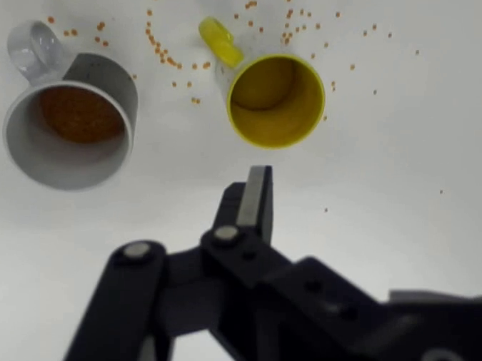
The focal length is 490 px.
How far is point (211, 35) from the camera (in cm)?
39.2
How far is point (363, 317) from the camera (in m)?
0.08
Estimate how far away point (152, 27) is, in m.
0.44
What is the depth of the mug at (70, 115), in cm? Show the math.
Real size ≈ 11.3 cm
Edge pixels: (67, 189), (73, 55)
Size in the image = √((73 − 67)² + (189 − 55)²) = 134 px
Depth = focal length × real size ÷ size in the image = 490 × 11.3 ÷ 134 = 41.3 cm
